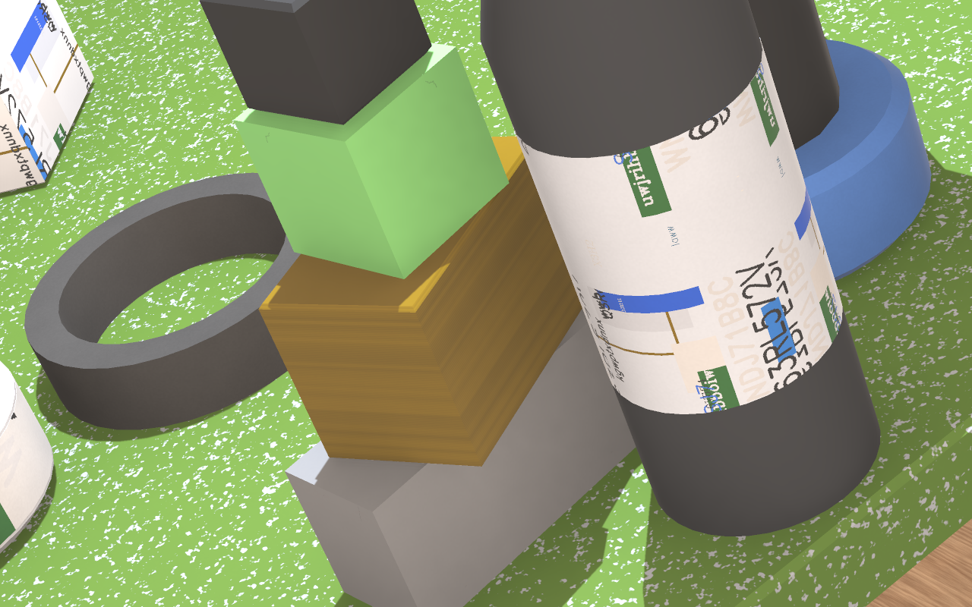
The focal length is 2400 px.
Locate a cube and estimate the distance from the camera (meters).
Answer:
(381, 169), 0.550 meters

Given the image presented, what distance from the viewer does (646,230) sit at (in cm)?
54.0

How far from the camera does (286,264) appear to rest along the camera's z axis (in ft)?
2.366

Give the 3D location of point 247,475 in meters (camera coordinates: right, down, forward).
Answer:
(-0.068, 0.049, 0.682)

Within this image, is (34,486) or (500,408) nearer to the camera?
(500,408)

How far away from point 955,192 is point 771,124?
0.152 meters

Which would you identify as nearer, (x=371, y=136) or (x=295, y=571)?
(x=371, y=136)

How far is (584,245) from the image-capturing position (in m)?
0.552

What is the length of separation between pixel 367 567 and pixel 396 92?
0.412 feet

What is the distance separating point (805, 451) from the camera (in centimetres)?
57.8

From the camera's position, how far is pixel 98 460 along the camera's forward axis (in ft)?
2.342

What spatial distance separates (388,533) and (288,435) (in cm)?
11.6

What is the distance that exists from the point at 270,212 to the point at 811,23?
197mm

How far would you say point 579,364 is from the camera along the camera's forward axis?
61.2 centimetres

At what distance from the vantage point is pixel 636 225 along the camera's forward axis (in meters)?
0.539

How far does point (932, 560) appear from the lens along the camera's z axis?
164.9cm

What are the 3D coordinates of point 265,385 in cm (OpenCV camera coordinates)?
(-6.6, 2.4, 71.6)

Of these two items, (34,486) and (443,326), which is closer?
(443,326)
